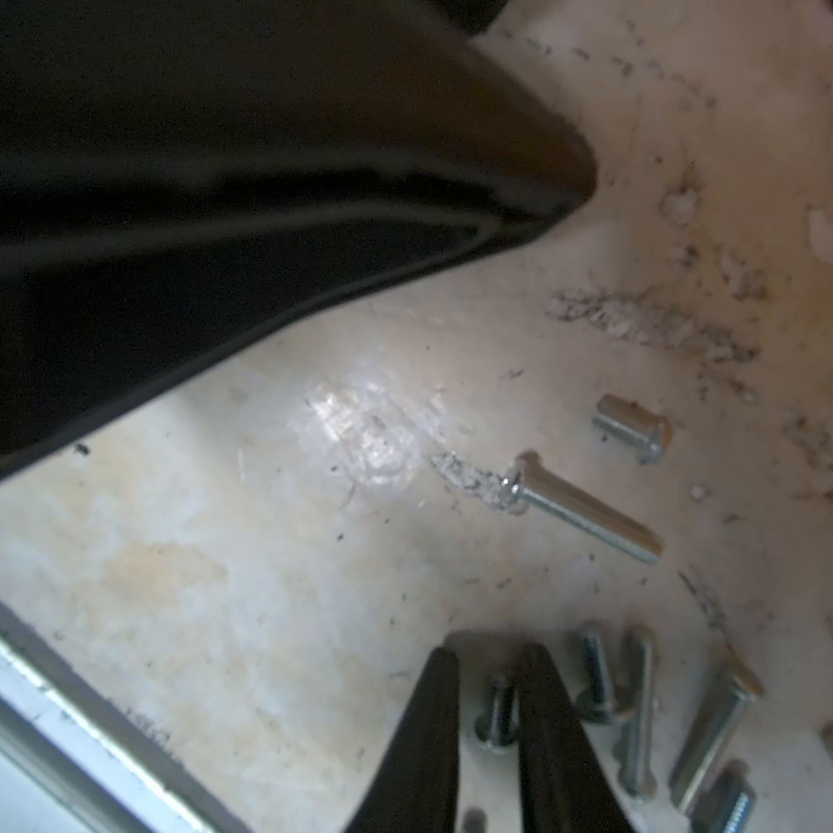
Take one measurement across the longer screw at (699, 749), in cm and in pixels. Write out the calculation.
Real size ≈ 3.1 cm
Edge pixels: (671, 798), (748, 669)
Size in the image = √((748 - 671)² + (798 - 669)²) = 150 px
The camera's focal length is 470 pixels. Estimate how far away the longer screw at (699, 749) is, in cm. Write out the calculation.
Distance from the camera = focal length · real size / size in the image = 470 · 3.1 / 150 = 9.7 cm
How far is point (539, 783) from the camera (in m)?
0.065
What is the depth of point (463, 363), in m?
0.082
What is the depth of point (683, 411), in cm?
8.3
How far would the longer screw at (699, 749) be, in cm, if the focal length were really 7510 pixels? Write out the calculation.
Distance from the camera = focal length · real size / size in the image = 7510 · 3.1 / 150 = 155.2 cm
